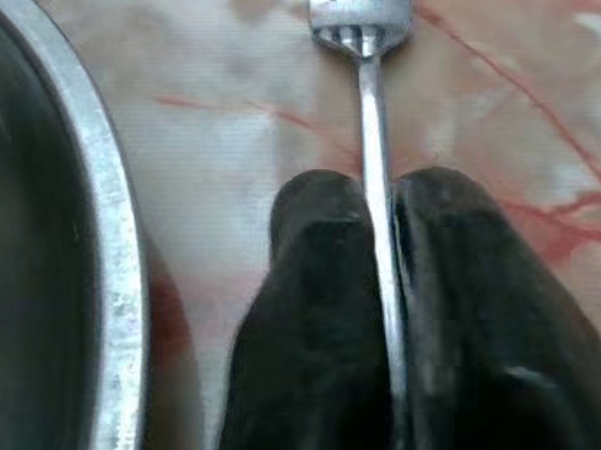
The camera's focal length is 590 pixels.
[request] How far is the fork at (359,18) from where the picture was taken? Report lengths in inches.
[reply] About 5.1 inches.
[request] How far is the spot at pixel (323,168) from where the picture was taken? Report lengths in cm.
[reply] Estimated at 11.4 centimetres.
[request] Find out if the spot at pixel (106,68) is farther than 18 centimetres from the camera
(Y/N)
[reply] N
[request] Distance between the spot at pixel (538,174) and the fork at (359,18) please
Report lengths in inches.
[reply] I get 2.0 inches.
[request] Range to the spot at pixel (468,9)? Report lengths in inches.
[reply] Its depth is about 5.5 inches.
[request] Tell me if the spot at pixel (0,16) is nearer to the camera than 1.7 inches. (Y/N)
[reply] N
